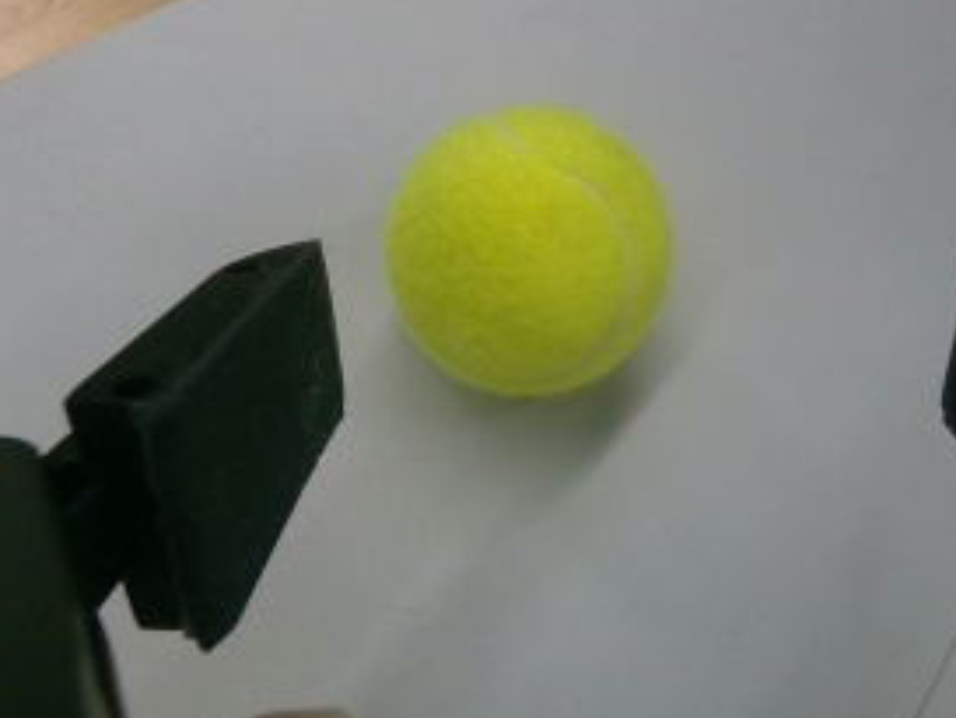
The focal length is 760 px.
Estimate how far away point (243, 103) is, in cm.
23.2
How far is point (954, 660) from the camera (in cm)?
17.9
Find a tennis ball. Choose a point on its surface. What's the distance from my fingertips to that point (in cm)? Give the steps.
Where the fingertips would meet: pixel (628, 317), depth ≈ 10.8 cm
Tennis ball: pixel (527, 229), depth ≈ 14.8 cm
Forward = object depth - fingertip depth = 14.8 - 10.8 = 4.0 cm
Right of the fingertips ≈ -1.8 cm
Down from the fingertips ≈ -1.9 cm
Distance = √(forward² + right² + down²) = √(4.0² + (-1.8)² + (-1.9)²) = 4.8 cm
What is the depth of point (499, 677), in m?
0.161
